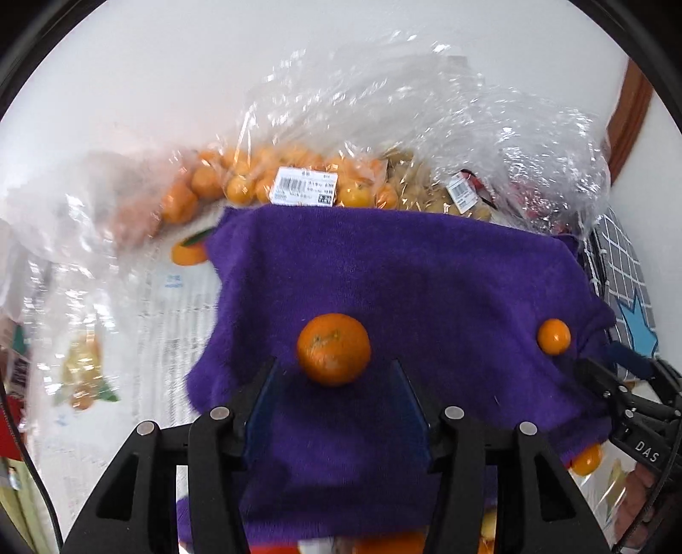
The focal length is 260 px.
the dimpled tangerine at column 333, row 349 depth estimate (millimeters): 137
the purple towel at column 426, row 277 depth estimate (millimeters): 205
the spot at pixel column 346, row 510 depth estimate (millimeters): 111
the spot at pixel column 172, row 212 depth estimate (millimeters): 201
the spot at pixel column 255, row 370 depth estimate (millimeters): 142
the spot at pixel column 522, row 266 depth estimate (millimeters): 218
